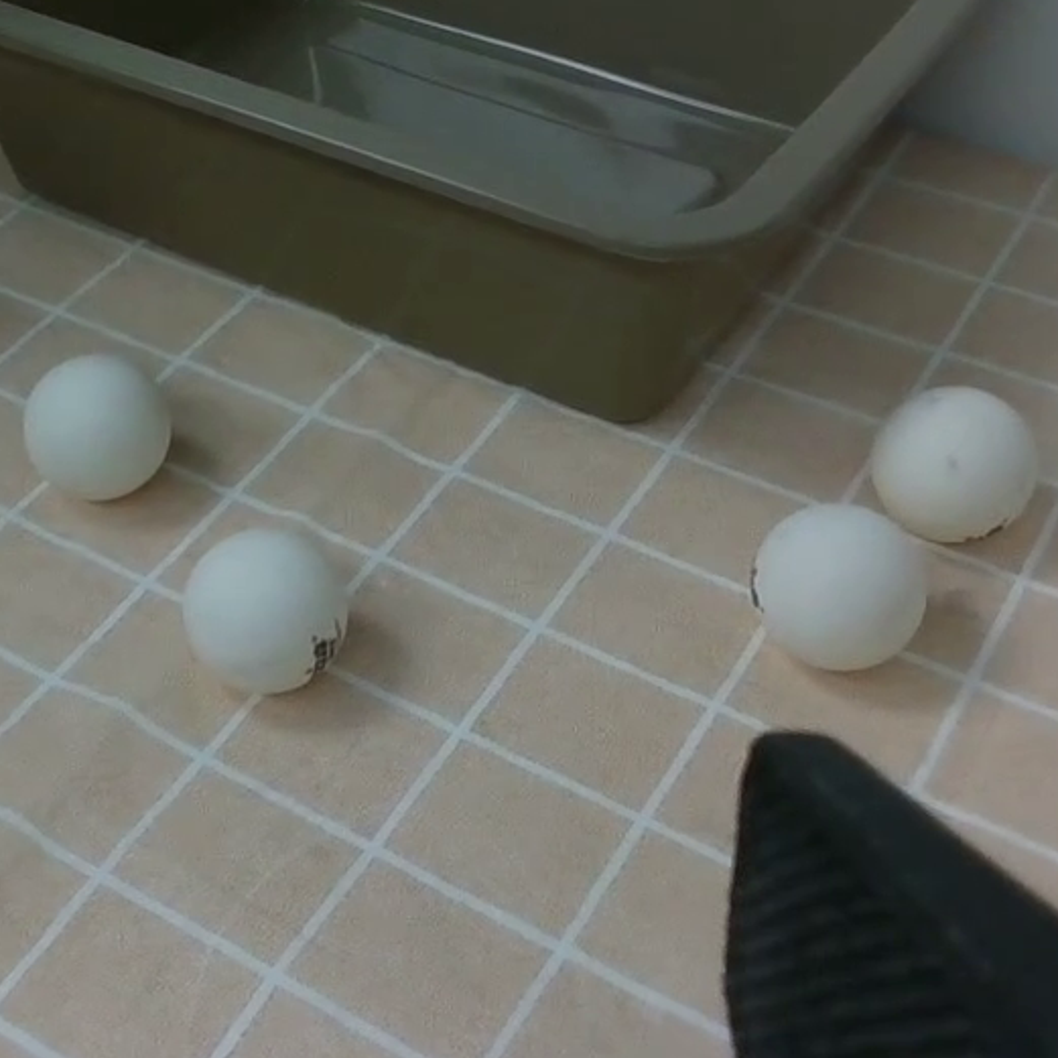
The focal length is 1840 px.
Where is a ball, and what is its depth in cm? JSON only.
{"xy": [835, 573], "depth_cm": 42.7}
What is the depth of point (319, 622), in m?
0.435
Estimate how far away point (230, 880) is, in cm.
41.2
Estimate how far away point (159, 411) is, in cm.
50.0
